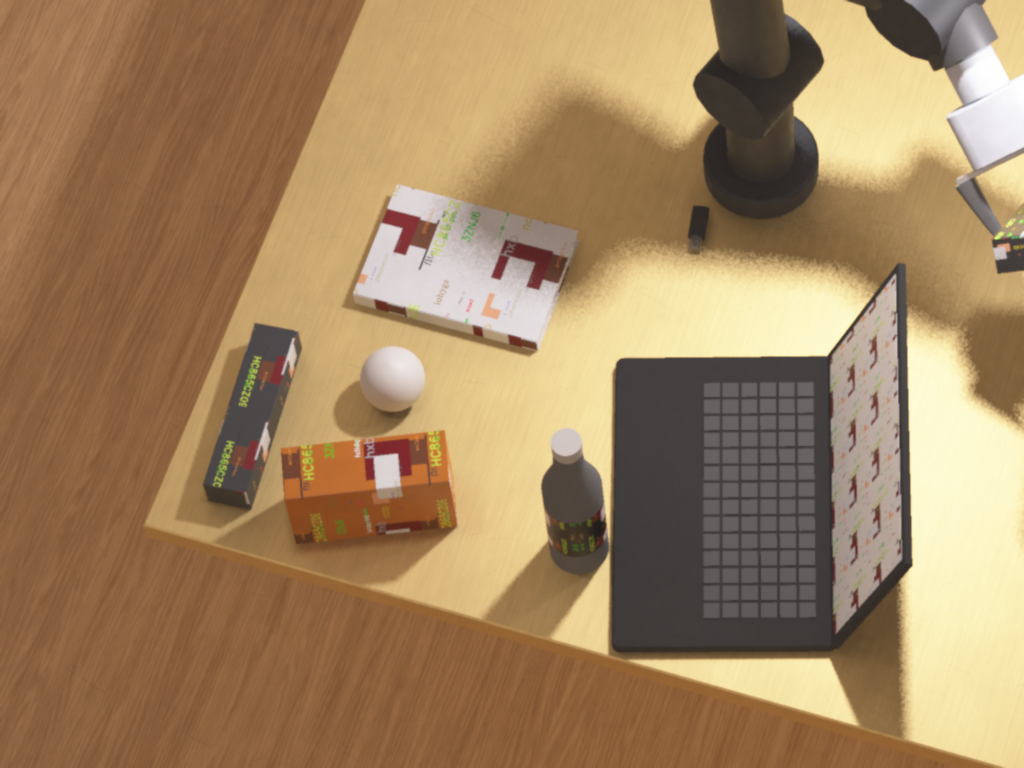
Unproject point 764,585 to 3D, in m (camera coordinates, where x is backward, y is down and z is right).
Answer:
(-3.993, 0.200, 0.250)

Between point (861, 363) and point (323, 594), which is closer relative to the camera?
point (861, 363)

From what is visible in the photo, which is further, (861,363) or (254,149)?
(254,149)

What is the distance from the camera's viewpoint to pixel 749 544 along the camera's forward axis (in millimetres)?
4016

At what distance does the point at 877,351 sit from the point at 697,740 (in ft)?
2.977

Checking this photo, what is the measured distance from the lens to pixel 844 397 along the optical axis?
13.242ft

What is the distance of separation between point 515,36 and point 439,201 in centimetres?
23.0

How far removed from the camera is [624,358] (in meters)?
4.126

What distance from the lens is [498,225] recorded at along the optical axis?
4201 mm

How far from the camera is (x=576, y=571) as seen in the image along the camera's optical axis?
4.022 metres

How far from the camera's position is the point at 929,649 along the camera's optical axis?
13.000 feet

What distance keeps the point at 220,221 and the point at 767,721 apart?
3.209 ft

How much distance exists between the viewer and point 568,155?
4.259m

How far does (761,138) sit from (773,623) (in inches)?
19.89

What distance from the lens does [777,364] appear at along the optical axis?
13.486 feet

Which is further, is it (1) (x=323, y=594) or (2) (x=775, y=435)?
(1) (x=323, y=594)

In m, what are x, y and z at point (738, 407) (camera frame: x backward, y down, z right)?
(-4.090, 0.024, 0.230)
